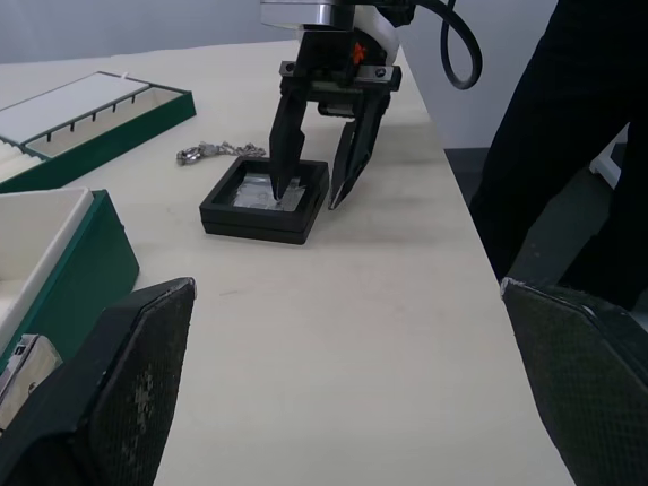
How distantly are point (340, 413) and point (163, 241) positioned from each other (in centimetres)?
16.4

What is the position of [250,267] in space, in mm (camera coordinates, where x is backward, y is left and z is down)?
(-256, 42, 14)

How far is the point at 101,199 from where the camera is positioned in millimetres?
219

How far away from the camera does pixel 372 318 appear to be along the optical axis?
0.221 m

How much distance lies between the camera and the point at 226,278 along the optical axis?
25.0 cm

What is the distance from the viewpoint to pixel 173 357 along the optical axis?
0.276 ft

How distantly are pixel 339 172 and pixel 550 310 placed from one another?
0.643 ft

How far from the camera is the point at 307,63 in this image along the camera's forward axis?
0.869 ft

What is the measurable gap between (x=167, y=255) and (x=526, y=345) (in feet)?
0.740

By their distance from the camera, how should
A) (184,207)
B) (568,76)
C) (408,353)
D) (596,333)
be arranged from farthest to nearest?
1. (568,76)
2. (184,207)
3. (408,353)
4. (596,333)

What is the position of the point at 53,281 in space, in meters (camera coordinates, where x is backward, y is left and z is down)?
(-0.175, 0.109, 0.016)

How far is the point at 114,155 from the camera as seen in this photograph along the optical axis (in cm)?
37.6

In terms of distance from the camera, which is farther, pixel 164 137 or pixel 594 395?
pixel 164 137

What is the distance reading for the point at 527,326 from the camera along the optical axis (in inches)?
3.53

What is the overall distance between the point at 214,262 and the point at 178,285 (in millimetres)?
178

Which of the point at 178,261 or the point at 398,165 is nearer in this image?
the point at 178,261

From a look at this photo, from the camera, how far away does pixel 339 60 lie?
0.837 feet
